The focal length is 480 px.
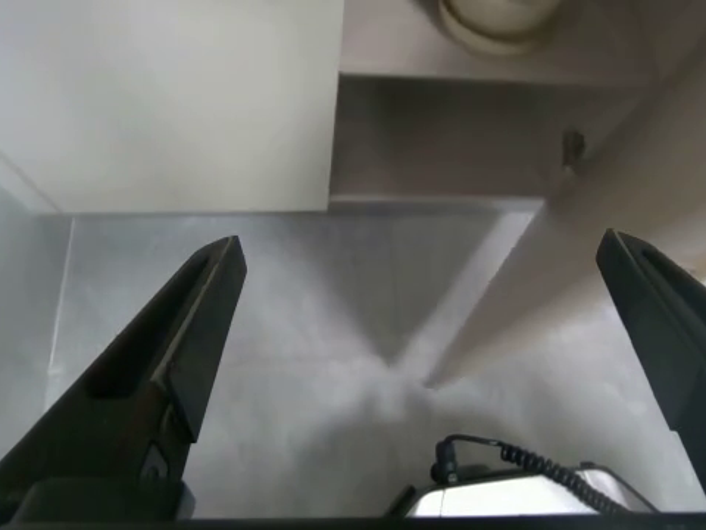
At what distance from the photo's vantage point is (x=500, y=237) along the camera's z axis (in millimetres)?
914

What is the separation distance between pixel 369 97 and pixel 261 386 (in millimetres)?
512

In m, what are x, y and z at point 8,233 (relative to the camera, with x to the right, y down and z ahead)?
(-0.458, -0.042, 0.663)

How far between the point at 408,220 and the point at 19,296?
62.2 centimetres

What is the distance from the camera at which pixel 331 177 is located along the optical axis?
2.489ft

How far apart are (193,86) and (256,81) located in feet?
0.21

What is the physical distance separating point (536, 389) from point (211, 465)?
0.55 metres

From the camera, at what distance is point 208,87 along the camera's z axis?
1.611ft

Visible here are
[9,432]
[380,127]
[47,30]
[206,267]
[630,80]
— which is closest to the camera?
[206,267]

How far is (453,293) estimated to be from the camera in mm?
865

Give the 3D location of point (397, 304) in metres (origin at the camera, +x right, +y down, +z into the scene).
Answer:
(0.082, 0.069, 0.848)

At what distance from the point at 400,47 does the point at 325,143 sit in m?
0.16

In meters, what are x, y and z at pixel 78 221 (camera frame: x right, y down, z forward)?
(-0.460, -0.073, 0.832)

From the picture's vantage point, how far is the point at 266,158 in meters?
0.62

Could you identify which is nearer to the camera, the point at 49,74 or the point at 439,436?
the point at 49,74

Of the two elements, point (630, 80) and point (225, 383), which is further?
point (225, 383)

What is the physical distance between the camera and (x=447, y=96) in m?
0.83

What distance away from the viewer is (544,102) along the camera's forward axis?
0.82 metres

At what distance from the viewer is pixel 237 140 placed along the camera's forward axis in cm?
57.8

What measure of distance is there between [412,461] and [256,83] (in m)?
0.59

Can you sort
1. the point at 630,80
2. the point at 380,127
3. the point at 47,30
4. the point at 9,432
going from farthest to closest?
the point at 380,127
the point at 9,432
the point at 630,80
the point at 47,30

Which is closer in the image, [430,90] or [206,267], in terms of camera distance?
[206,267]

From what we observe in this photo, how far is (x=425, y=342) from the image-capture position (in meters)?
0.83
